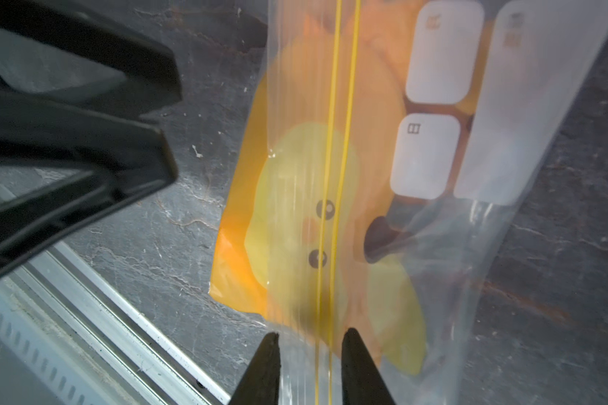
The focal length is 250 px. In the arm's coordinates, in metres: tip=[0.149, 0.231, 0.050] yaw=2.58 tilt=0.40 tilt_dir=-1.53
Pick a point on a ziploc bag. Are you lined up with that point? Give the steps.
Ziploc bag: pixel (412, 102)
Where the gripper would land: (327, 298)
Gap right in the picture ~ 0.038 m
Gap up in the picture ~ 0.094 m
Picture right, in the arm's axes = (cos(yaw), sin(yaw)) = (cos(2.58), sin(2.58)) = (-0.846, 0.533)
Picture up, in the arm's axes = (-sin(yaw), cos(yaw)) = (-0.533, -0.846)
Move = gap right * picture right + gap up * picture up = 0.038 * (-0.846, 0.533) + 0.094 * (-0.533, -0.846) = (-0.082, -0.059) m
Goal = tip + move = (0.149, 0.231) + (-0.082, -0.059) = (0.067, 0.172) m
Length of the move = sqrt((-0.082)**2 + (-0.059)**2) = 0.101 m
Lined up (within 0.02 m)? 0.101 >= 0.02, so no
